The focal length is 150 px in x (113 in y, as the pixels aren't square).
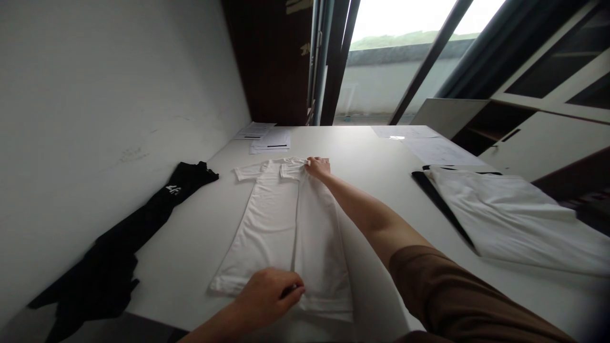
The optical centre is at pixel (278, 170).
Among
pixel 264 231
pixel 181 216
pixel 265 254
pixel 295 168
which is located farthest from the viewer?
pixel 295 168

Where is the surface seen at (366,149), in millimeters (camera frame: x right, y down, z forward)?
(440, -143, 745)

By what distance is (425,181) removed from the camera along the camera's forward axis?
520 millimetres

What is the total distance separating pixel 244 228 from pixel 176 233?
0.655 feet

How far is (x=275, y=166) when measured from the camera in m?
0.665

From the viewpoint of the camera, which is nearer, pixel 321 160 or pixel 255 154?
pixel 321 160

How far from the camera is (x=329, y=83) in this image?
161.9 centimetres

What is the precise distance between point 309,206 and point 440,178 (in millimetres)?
454

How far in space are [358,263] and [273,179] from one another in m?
0.399

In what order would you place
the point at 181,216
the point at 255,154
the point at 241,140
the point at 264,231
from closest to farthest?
the point at 264,231 → the point at 181,216 → the point at 255,154 → the point at 241,140

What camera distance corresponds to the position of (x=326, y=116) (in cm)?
192.3

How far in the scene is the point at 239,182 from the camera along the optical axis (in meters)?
0.601

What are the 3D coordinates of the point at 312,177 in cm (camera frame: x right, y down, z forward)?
(13.2, 3.6, 57.4)

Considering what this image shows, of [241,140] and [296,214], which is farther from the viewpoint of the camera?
[241,140]

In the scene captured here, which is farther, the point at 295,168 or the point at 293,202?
the point at 295,168

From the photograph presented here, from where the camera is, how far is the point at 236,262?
14.08 inches

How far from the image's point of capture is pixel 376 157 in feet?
2.283

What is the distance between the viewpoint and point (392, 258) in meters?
0.223

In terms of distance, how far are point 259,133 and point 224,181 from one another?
0.535 meters

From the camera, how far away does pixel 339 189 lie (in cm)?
39.5

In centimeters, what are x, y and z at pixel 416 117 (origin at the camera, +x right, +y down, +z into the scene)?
(145.1, -74.3, 156.2)

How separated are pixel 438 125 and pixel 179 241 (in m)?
2.324

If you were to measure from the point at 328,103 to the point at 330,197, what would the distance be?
1822mm
